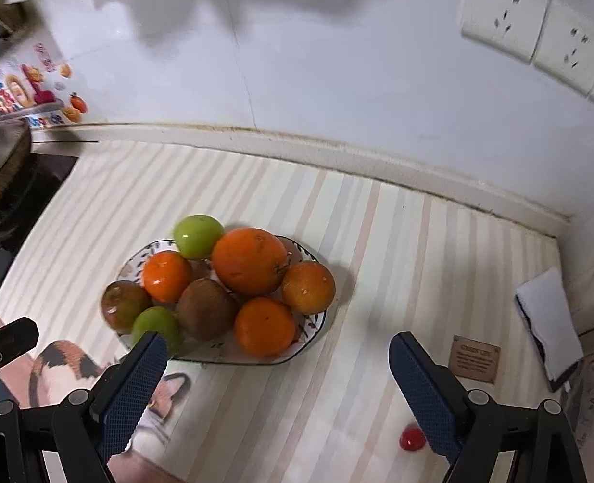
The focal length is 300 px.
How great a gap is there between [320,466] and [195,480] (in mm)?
142

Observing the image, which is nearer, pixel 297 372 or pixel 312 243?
pixel 297 372

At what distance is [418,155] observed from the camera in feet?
1.27

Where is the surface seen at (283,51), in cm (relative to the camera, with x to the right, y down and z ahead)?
(-1.3, -23.7, 31.4)

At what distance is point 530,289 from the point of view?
0.31 m

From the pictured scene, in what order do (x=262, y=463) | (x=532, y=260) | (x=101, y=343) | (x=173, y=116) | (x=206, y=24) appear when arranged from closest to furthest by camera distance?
(x=262, y=463) → (x=206, y=24) → (x=101, y=343) → (x=532, y=260) → (x=173, y=116)

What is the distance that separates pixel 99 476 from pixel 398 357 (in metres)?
0.10

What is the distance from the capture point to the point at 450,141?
34.4 cm

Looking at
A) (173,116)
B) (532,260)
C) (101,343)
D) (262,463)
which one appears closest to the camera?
(262,463)

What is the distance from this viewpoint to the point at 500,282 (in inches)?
13.40

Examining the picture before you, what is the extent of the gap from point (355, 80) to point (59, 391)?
0.58 m

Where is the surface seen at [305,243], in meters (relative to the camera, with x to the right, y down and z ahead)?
(0.011, 0.002, 0.389)

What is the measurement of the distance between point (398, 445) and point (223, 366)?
0.715 feet

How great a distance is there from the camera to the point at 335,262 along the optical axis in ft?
1.22

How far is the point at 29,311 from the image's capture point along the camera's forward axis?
349 millimetres

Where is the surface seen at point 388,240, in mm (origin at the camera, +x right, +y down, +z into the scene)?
(123, -2, 385)

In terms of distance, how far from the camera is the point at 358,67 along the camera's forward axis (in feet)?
1.00

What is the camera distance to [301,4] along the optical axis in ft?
0.82

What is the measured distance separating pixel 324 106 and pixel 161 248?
29.3 centimetres

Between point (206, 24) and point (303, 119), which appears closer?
point (206, 24)

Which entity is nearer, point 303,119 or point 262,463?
point 262,463

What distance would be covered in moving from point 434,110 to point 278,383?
0.37 meters

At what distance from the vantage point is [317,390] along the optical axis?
11.55 inches
